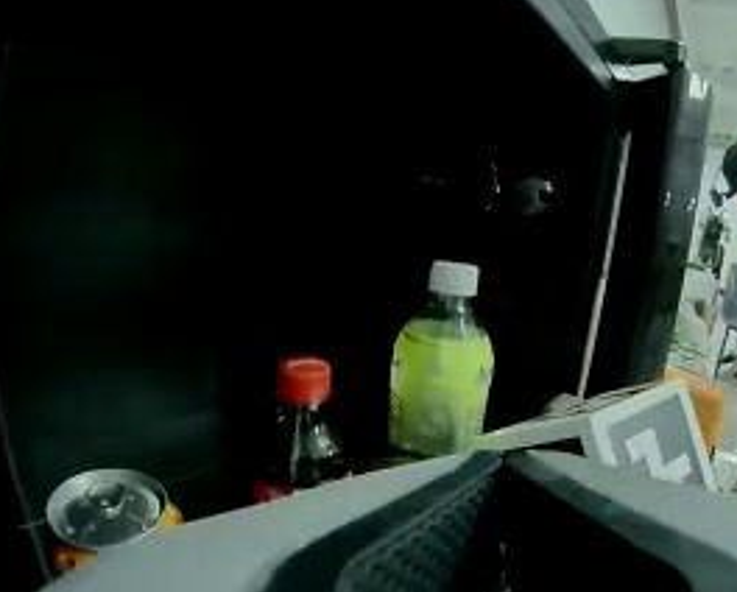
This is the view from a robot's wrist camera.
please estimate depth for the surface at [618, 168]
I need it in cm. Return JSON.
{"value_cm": 23.3}
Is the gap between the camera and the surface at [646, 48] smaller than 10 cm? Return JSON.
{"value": false}
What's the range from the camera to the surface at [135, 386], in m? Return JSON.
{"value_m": 0.376}
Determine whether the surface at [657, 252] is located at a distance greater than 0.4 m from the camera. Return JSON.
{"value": false}
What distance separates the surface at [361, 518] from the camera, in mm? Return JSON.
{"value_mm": 82}
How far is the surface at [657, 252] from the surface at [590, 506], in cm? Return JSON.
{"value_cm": 21.4}
